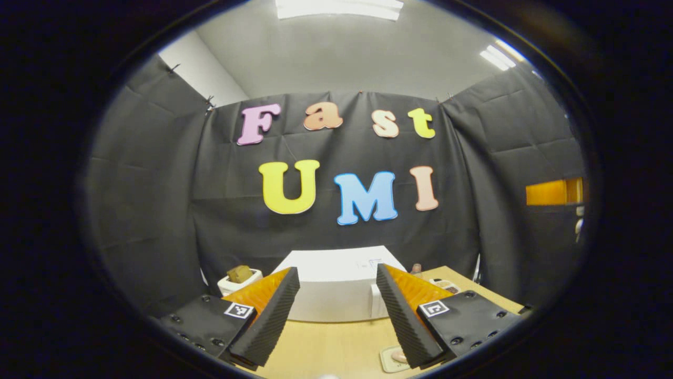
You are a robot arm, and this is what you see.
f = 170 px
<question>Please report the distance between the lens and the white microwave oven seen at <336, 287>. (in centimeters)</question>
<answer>About 45.3 cm.</answer>
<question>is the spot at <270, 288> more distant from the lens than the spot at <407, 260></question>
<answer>Nope.</answer>
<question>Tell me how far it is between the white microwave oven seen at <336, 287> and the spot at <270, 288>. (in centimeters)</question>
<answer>About 43.6 cm.</answer>
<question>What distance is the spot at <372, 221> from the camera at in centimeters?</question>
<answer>About 96.1 cm.</answer>
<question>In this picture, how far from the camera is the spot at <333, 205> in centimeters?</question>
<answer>About 95.4 cm.</answer>
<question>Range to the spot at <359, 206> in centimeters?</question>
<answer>About 96.1 cm.</answer>
